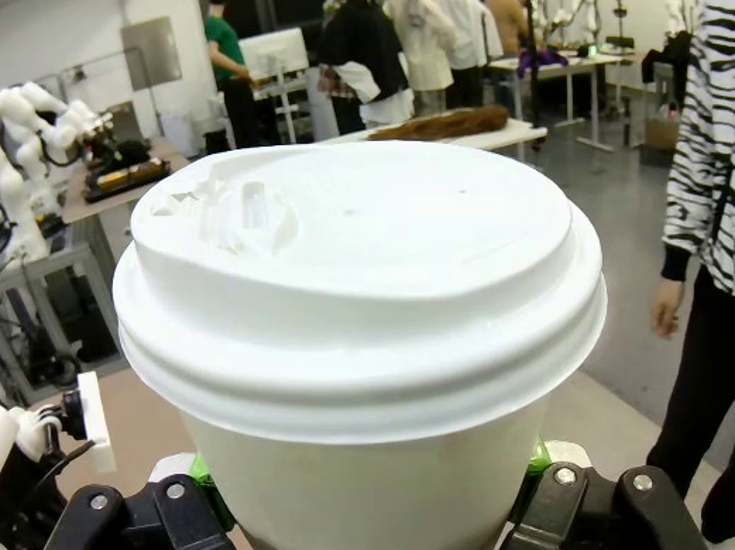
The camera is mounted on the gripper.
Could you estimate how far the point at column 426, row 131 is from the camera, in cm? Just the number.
198.3
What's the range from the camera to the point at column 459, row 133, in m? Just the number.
1.949
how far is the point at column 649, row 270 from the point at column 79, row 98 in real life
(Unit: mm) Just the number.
5607
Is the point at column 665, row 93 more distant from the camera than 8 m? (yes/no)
no
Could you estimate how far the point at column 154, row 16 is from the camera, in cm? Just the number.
496.6
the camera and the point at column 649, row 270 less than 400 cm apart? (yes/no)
yes
